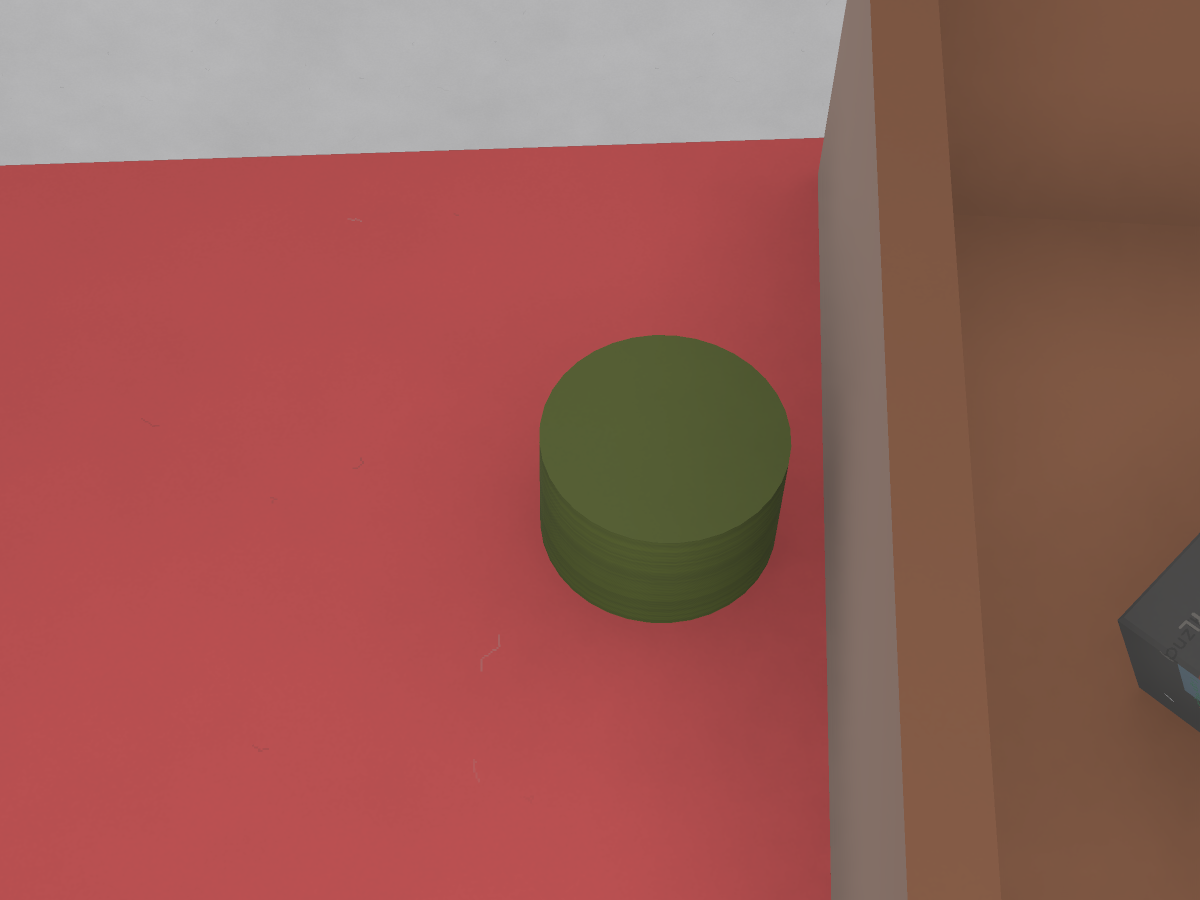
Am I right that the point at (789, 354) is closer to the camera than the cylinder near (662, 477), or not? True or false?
false
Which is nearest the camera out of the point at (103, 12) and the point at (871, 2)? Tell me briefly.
The closer one is the point at (871, 2).
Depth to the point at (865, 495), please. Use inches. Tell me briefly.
It's 11.7 inches away.
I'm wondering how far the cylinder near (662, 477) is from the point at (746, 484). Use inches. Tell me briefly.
I'd say 0.6 inches.
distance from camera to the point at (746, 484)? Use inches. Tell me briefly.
The depth is 12.9 inches.
